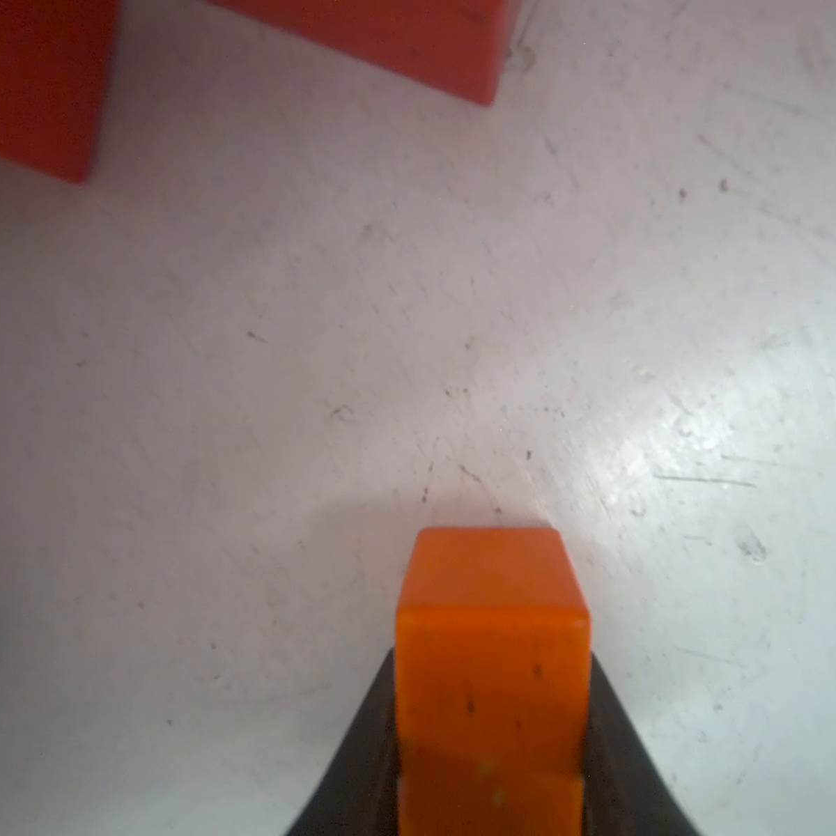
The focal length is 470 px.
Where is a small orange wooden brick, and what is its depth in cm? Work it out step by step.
Location: (491, 611)
Endpoints: (396, 682), (589, 682)
Size in pixels = 589 - 396 = 193 px
True size ≈ 2.9 cm
Distance from the camera = focal length × true size / size in pixels = 470 × 2.9 / 193 = 7.1 cm
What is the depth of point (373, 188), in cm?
8.2
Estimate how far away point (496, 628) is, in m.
0.068
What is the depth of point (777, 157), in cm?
8.5
